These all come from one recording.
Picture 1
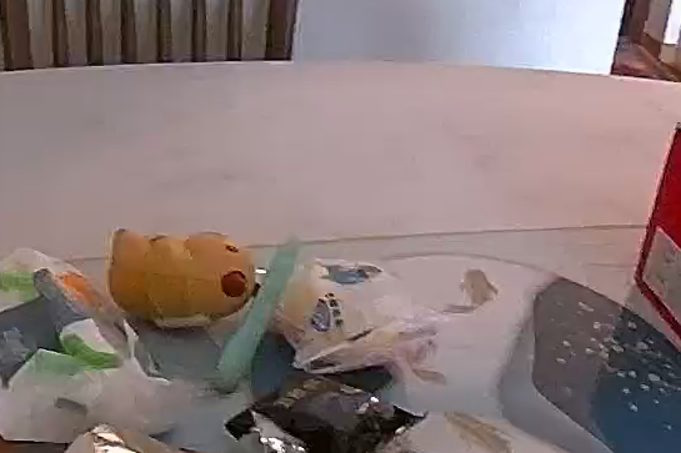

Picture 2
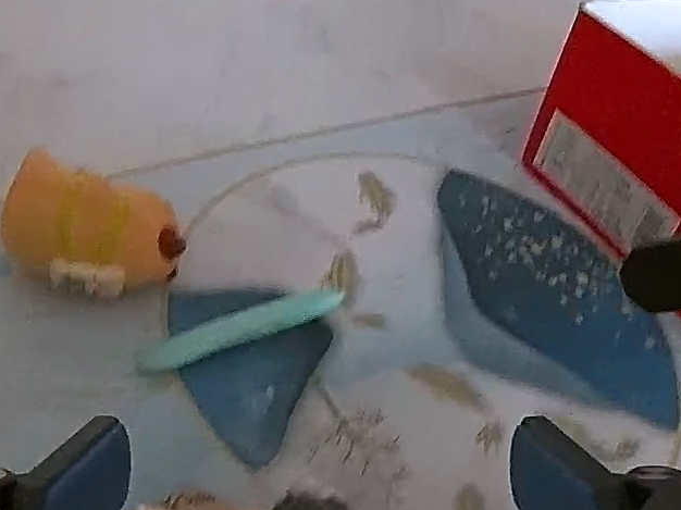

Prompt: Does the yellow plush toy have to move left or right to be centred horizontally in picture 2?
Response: right

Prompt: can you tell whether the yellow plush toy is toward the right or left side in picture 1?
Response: left

